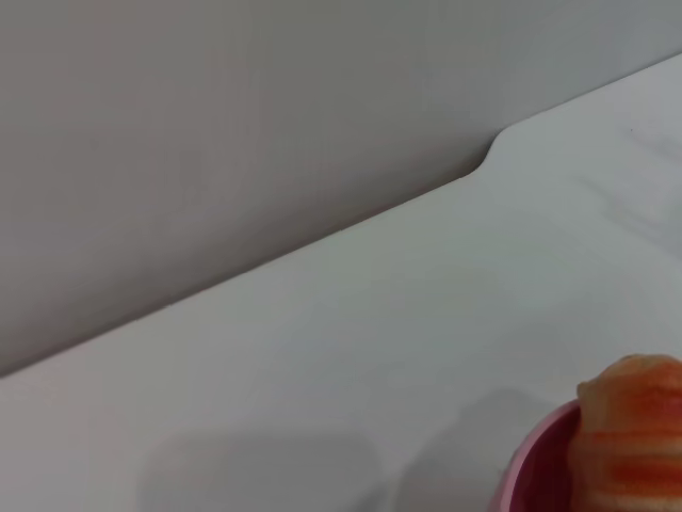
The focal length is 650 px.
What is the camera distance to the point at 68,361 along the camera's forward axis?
33.4cm

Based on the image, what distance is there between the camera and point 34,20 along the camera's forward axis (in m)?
0.238

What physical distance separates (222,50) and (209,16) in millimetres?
18

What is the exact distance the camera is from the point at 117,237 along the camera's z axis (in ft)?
1.101

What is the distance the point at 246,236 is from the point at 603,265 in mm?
215

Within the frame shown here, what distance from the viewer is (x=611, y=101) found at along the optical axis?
0.500 metres

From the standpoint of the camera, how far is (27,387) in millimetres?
323

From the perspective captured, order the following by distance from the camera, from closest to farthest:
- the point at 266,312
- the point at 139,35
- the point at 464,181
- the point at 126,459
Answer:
the point at 139,35 < the point at 126,459 < the point at 266,312 < the point at 464,181

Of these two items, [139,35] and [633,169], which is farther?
[633,169]

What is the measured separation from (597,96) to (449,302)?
243mm

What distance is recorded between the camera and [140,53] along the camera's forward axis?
27.1 cm

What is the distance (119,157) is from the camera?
0.301 metres

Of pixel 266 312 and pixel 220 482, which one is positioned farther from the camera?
pixel 266 312

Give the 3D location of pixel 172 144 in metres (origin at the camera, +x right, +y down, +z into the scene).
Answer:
(-0.078, -0.055, 0.313)

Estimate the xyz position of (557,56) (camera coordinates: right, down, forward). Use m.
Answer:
(0.154, -0.139, 0.450)

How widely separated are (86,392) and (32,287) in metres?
0.059

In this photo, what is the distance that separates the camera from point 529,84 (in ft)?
1.488

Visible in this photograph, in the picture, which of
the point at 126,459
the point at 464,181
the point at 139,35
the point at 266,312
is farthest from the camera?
the point at 464,181

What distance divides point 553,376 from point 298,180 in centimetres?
17.8

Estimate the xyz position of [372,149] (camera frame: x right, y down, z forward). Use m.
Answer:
(0.024, -0.068, 0.404)

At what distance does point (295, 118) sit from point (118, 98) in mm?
99

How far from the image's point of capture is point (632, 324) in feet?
1.195

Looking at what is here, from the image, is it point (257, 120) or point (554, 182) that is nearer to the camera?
point (257, 120)
